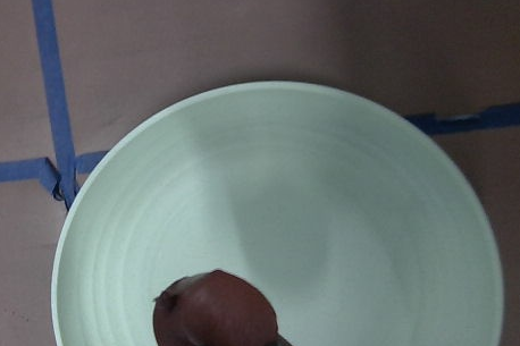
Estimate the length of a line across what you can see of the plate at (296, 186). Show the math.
True size ≈ 19.0 cm
Opposite edges: (56, 256), (498, 258)
Apparent size = sqrt((498 - 56)^2 + (258 - 256)^2) = 442 px
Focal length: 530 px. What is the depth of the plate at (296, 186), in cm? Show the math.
Distance = focal length * true size / apparent size = 530 * 19.0 / 442 = 22.8 cm
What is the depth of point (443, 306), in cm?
23.9
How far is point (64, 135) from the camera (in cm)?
26.0
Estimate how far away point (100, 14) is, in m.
0.250
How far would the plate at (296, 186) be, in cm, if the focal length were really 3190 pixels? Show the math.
Distance = focal length * true size / apparent size = 3190 * 19.0 / 442 = 137.1 cm
